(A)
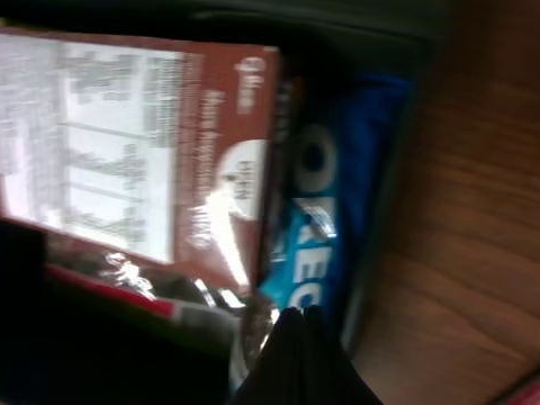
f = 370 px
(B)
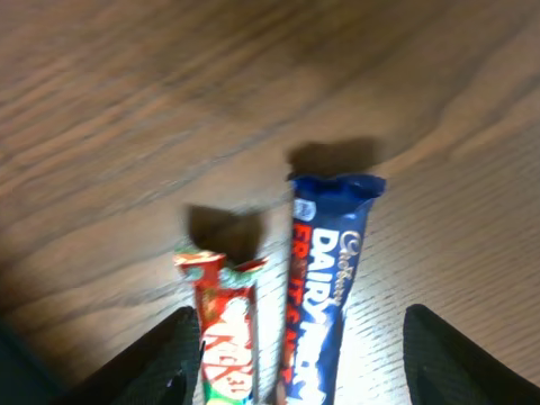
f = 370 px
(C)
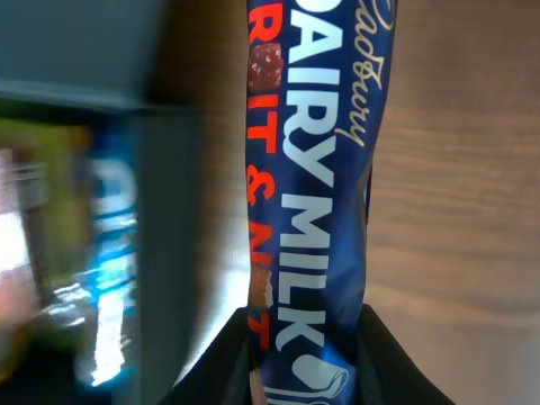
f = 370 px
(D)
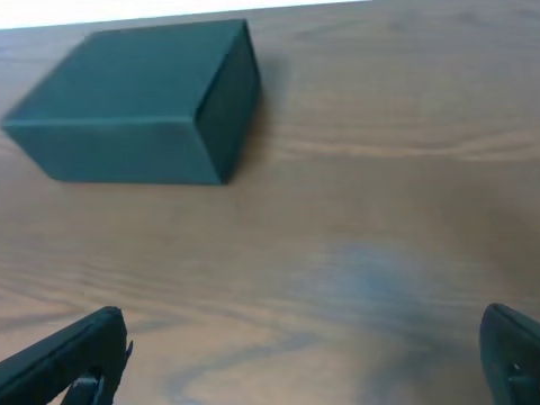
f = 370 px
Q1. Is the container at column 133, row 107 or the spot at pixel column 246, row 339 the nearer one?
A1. the spot at pixel column 246, row 339

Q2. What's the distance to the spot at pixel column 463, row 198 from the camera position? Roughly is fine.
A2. 30 cm

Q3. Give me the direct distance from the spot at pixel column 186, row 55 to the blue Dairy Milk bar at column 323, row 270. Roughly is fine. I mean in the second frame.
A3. 10 cm

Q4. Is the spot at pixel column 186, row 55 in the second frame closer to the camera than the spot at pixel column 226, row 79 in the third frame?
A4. yes

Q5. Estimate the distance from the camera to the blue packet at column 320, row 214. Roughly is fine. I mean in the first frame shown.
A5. 16 cm

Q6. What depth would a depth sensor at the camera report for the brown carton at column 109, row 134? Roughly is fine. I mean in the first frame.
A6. 12 cm

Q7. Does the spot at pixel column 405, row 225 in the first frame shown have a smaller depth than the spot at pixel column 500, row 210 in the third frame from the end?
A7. no

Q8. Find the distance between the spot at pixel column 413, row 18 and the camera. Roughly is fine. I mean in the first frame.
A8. 10 cm

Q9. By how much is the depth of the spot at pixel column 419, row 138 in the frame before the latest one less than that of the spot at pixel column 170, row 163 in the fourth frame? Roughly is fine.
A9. 14 cm

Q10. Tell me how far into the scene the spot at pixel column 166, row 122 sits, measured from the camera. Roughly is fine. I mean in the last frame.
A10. 30 cm

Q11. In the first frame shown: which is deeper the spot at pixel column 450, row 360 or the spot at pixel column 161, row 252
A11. the spot at pixel column 450, row 360

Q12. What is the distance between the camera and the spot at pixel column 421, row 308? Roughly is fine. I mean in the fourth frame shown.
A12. 25 cm

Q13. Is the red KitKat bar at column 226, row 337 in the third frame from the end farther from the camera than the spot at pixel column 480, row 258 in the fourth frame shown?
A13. no

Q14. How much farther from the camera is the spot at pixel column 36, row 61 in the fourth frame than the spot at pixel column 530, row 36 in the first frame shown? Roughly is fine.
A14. 48 cm

